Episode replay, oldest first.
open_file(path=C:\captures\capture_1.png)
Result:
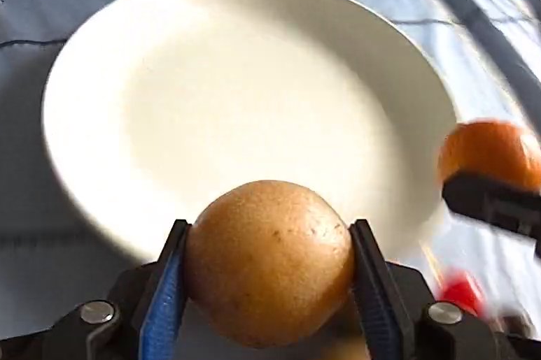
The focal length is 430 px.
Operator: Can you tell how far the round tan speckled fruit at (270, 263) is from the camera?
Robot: Approximately 9.4 centimetres
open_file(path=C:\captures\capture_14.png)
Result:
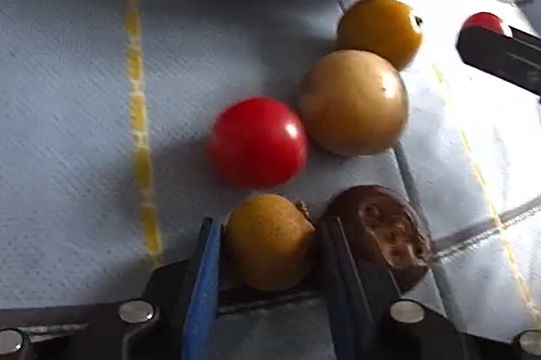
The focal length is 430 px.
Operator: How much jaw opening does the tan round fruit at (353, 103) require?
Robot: Approximately 4.3 centimetres
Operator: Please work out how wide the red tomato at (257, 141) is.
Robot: Approximately 3.1 centimetres
